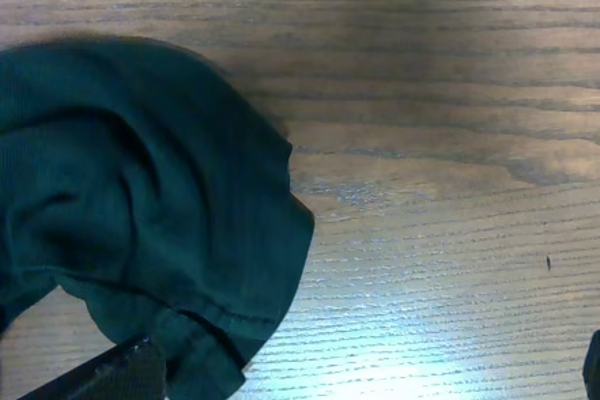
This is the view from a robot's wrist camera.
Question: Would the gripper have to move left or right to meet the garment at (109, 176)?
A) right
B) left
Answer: B

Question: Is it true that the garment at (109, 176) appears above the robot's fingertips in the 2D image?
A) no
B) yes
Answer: B

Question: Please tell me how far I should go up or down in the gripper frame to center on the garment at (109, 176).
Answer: 0.6 cm up

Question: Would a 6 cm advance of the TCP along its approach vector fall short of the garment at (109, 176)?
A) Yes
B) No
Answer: A

